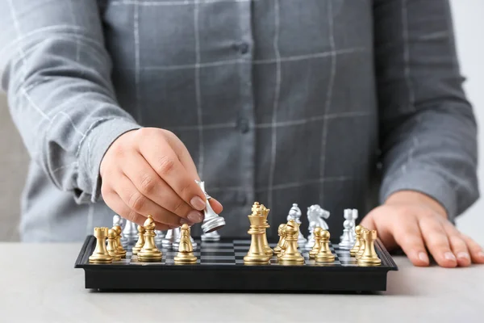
I want to know how far the surface at (444, 183) is from the chess piece at pixel (256, 238).
A. 179 millimeters
B. 385 millimeters
C. 83 millimeters
D. 827 millimeters
Answer: B. 385 millimeters
please estimate depth for the held white chess piece at pixel (210, 214)
A. 5670 millimeters
B. 1731 millimeters
C. 957 millimeters
D. 3133 millimeters
Answer: C. 957 millimeters
Depth to the surface at (84, 98), please.
A. 1112 millimeters
B. 2118 millimeters
C. 584 millimeters
D. 4036 millimeters
Answer: A. 1112 millimeters
